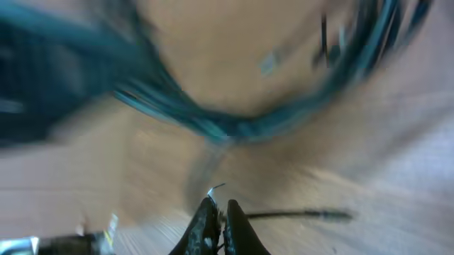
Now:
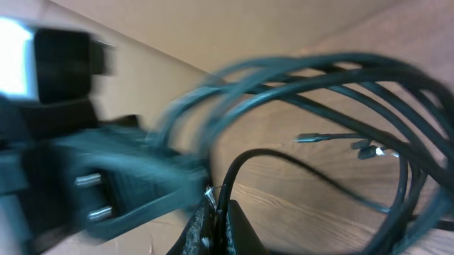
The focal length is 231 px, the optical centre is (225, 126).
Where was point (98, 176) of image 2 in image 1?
moved
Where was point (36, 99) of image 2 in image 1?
moved
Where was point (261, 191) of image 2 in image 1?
[200, 144]
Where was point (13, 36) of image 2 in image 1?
out of view
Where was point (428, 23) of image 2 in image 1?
out of view
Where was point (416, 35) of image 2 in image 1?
out of view
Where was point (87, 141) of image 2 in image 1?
moved
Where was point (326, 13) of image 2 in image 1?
out of view
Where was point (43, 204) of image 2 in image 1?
moved
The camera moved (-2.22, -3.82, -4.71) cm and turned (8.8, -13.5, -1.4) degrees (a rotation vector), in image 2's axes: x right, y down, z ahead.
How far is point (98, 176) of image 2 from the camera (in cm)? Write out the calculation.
Match in image 1: it moved, so can't triangulate
Estimated depth ≈ 12.6 cm
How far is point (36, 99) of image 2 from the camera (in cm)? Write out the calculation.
Match in image 1: it moved, so can't triangulate
Estimated depth ≈ 12.3 cm
